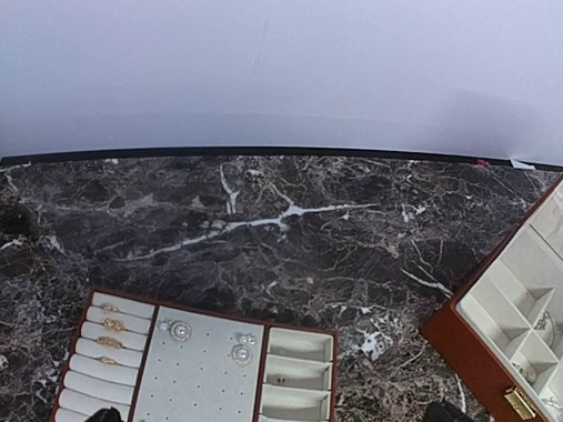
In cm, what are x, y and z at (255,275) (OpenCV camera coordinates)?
(-2.4, 6.1, 35.4)

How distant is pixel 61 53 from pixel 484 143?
599mm

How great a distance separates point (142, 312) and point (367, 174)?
12.28 inches

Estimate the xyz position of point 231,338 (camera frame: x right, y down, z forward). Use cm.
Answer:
(-3.9, 10.0, 28.9)

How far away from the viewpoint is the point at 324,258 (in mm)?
380

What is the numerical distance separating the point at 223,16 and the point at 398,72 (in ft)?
0.707

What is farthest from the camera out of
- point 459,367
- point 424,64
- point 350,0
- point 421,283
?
point 424,64

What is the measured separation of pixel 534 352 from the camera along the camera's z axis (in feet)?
1.063

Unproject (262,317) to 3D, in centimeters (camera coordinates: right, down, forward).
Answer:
(-1.6, 9.4, 32.9)

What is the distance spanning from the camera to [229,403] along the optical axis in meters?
0.255

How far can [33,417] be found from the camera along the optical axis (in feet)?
0.753

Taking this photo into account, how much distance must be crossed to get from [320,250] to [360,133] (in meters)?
0.193

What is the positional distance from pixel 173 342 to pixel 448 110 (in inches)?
17.63

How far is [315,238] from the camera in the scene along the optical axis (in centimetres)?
39.4

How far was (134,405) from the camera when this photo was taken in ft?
0.785

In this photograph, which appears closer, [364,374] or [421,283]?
[364,374]

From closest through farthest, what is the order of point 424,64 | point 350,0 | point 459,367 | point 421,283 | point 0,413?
point 0,413
point 459,367
point 350,0
point 421,283
point 424,64

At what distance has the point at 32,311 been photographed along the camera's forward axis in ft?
0.934

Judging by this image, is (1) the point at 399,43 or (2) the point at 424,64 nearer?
(1) the point at 399,43

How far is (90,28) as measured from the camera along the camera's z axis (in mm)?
316

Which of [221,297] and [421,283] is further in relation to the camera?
[421,283]

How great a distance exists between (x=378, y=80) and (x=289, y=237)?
217 mm

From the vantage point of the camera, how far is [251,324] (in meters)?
0.299
